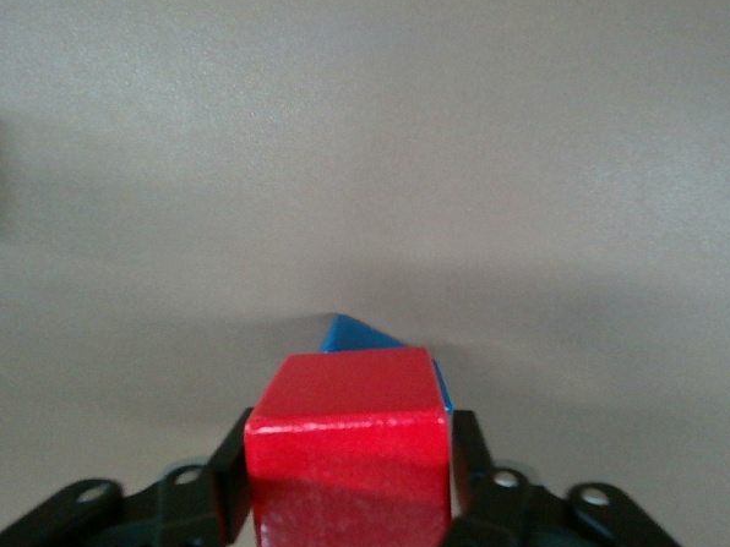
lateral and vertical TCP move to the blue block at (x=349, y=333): left by 0.8 cm, up by 2.4 cm
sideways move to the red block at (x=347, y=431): left by 0.2 cm
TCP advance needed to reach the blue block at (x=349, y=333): 4.2 cm
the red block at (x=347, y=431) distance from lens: 12.1 cm
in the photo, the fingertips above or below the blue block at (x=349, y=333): below
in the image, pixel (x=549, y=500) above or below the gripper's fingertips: below
